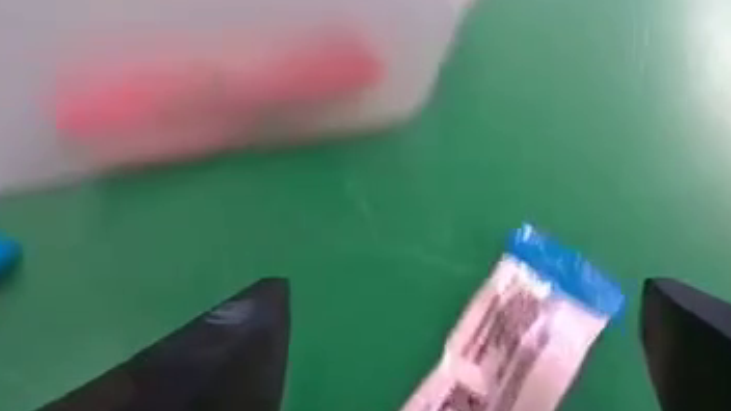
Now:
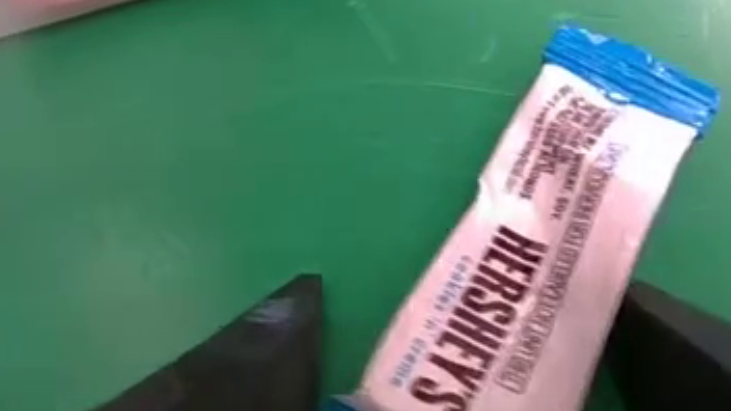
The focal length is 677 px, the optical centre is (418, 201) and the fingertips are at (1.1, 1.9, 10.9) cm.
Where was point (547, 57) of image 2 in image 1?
[503, 250]
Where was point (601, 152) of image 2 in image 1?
[535, 333]
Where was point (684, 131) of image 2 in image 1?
[596, 324]
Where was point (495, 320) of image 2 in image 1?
out of view
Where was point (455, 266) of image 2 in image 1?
[421, 410]
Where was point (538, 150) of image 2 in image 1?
[490, 326]
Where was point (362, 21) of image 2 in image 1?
[356, 200]
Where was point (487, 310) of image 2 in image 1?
out of view
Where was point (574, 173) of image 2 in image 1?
[513, 347]
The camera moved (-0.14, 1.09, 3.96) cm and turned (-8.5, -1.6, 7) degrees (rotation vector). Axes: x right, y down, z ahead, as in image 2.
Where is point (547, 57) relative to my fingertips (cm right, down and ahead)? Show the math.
In image 1: (503, 250)
Lens distortion: small
With the camera's turn undone = (503, 250) rotated by (8.5, 1.6, -7) degrees = (522, 138)
Disparity in y = 138 - 57 = 81 px
Pixels from centre = 138 - 201 = -63 px
Depth = (focal length * move down - pixels from centre * move ahead) / disparity = (677 * 1.09 - (-63) * 3.96) / 81 = (737.93 - (-249.48)) / 81 = 987.41 / 81 = 12.2 cm
Right of the camera = (x - centre x) * depth / focal length = (547 - 418) * 12.2 / 677 = 2.3 cm
Down from the camera = (y - centre y) * depth / focal length = (57 - 201) * 12.2 / 677 = -2.6 cm
Offset = (right, down, depth) - fingertips = (2.3, -2.6, 12.2) - (1.1, 1.9, 10.9) = (1.2, -4.5, 1.3) cm
If I closed now, would that point be between the fingertips? no
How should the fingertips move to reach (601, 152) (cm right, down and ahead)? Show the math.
In image 1: (535, 333)
Lens distortion: small
With the camera's turn undone = (535, 333) rotated by (8.5, 1.6, -7) degrees = (562, 215)
Disparity in y = 215 - 152 = 63 px
Pixels from centre = 215 - 201 = 14 px
Depth = (focal length * move down - pixels from centre * move ahead) / disparity = (677 * 1.09 - 14 * 3.96) / 63 = (737.93 - 55.44) / 63 = 682.49 / 63 = 10.8 cm
Right of the camera = (x - centre x) * depth / focal length = (601 - 418) * 10.8 / 677 = 2.9 cm
Down from the camera = (y - centre y) * depth / focal length = (152 - 201) * 10.8 / 677 = -0.8 cm
Offset = (right, down, depth) - fingertips = (2.9, -0.8, 10.8) - (1.1, 1.9, 10.9) = (1.8, -2.7, -0.1) cm
If I closed now, would that point be between the fingertips? no
